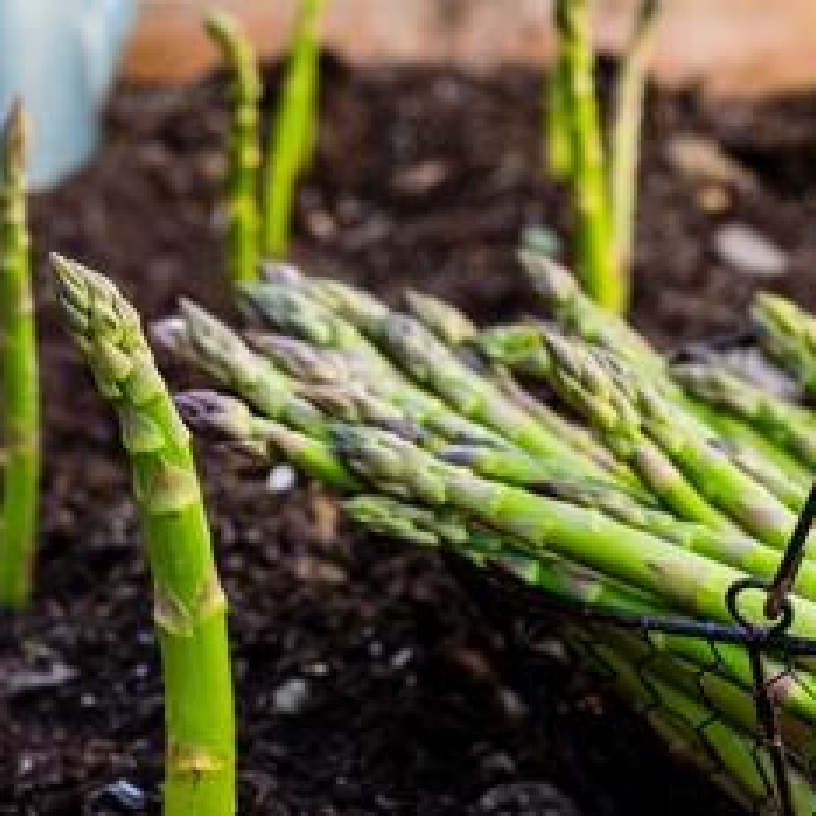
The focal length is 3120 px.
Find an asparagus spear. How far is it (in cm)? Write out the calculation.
Pixel: (15, 372)
Edges: (15, 103), (19, 607)
Size in the image = √((19 − 15)² + (607 − 103)²) = 504 px
Physical size ≈ 19.0 cm
Distance from the camera = focal length × physical size / size in the image = 3120 × 19.0 / 504 = 117.6 cm
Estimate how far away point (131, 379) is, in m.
0.873
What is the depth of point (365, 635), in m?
1.167
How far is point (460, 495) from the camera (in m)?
0.964
